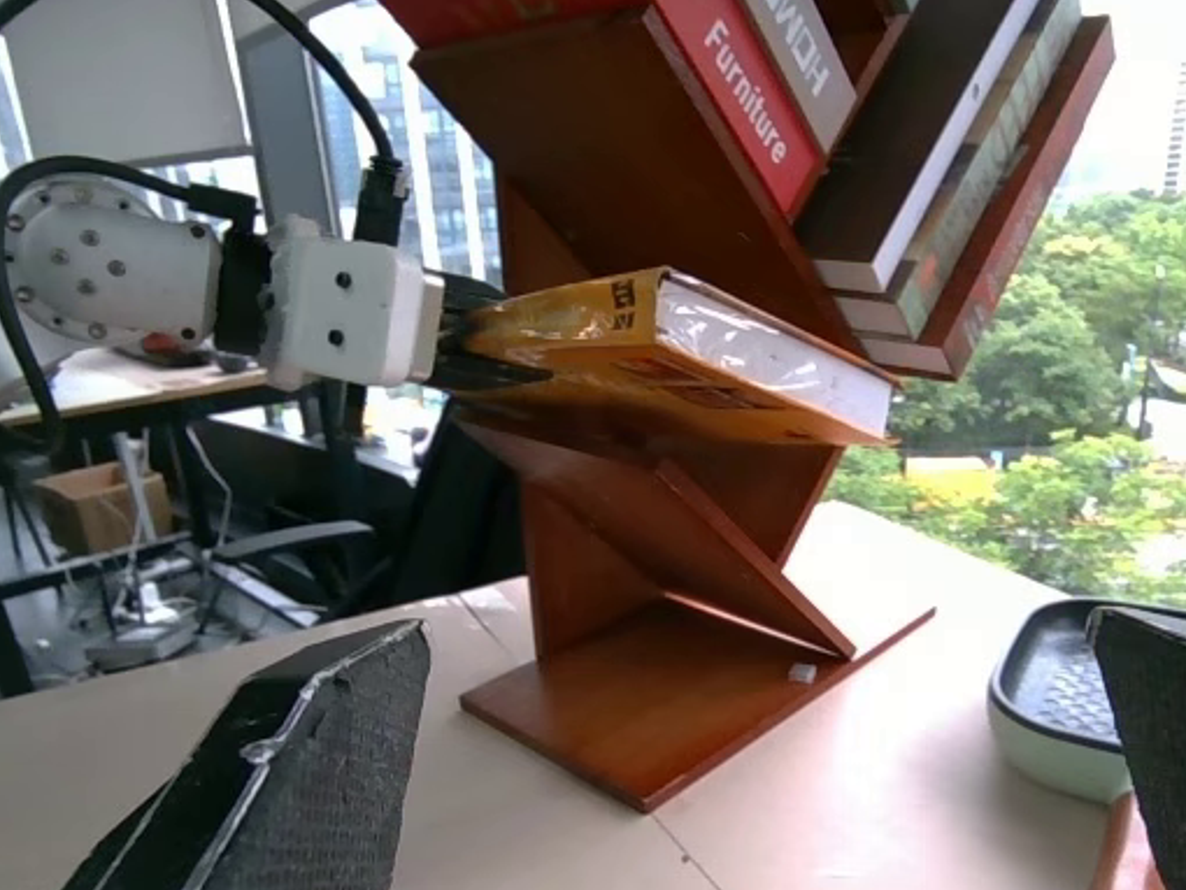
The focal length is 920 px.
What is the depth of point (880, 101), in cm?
43.9
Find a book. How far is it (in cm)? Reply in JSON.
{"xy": [654, 352], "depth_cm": 31.5}
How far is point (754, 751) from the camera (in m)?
0.471
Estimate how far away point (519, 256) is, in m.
0.502
